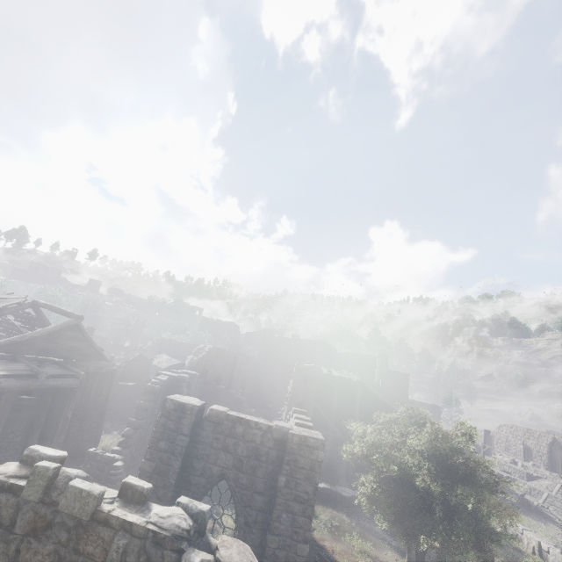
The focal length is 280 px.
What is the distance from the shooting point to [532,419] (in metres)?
66.2

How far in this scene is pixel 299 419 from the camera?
40.4ft

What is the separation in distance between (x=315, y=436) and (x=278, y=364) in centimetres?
3634

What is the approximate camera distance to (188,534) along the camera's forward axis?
3941mm

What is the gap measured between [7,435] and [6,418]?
1.15m

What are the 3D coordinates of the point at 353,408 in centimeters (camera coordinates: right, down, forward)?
(779, 1375, 3023)

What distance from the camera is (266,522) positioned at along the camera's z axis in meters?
9.35

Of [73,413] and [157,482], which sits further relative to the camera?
[73,413]

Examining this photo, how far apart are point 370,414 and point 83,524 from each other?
30857 millimetres

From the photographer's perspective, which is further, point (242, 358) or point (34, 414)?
point (242, 358)

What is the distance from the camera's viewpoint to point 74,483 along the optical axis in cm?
417

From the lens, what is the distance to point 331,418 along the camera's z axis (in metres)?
28.0

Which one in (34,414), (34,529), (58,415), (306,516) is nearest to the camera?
(34,529)

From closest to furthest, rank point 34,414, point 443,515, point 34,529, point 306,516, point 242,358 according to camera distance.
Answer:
point 34,529 < point 306,516 < point 443,515 < point 34,414 < point 242,358

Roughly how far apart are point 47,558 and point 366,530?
21711 millimetres

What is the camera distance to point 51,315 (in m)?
50.4

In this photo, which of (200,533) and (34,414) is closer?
(200,533)

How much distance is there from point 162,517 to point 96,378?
19.6 meters

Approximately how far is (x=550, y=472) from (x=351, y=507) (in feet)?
104

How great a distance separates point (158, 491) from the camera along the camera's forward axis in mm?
9336

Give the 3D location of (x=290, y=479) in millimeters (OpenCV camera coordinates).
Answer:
(310, 6667, 9461)

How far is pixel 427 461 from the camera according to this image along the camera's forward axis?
12.3 m

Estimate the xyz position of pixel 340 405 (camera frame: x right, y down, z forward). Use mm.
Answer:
(6420, 13459, 30438)
